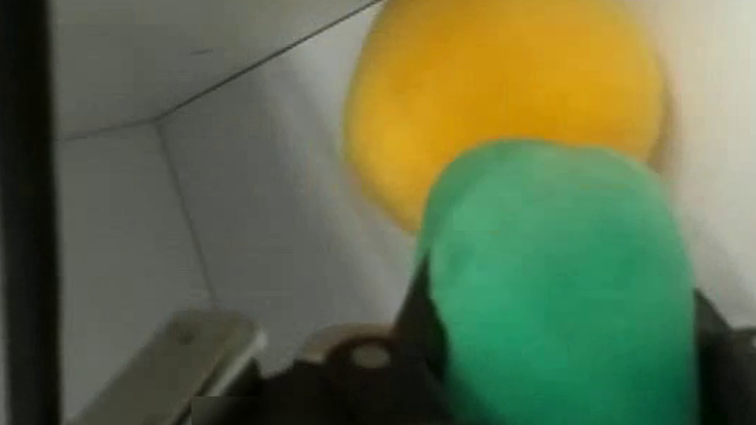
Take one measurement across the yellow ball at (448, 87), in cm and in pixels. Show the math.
Actual size ≈ 6.8 cm
Opposite edges: (344, 119), (642, 28)
Apparent size = sqrt((642 - 344)^2 + (119 - 28)^2) = 312 px
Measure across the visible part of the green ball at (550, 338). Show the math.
Actual size ≈ 3.2 cm
Opposite edges: (448, 343), (692, 332)
Apparent size = sqrt((692 - 448)^2 + (343 - 332)^2) = 244 px
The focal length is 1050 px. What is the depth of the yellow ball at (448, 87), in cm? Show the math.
Distance from the camera = focal length * actual size / apparent size = 1050 * 6.8 / 312 = 22.9 cm
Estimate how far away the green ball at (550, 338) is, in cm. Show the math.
Distance from the camera = focal length * actual size / apparent size = 1050 * 3.2 / 244 = 13.8 cm
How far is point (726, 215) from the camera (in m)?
0.229
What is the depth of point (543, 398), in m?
0.131
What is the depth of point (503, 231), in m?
0.143
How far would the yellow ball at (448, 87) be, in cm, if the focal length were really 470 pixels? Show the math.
Distance from the camera = focal length * actual size / apparent size = 470 * 6.8 / 312 = 10.2 cm
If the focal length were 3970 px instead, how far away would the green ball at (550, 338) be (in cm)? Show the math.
Distance from the camera = focal length * actual size / apparent size = 3970 * 3.2 / 244 = 52.1 cm
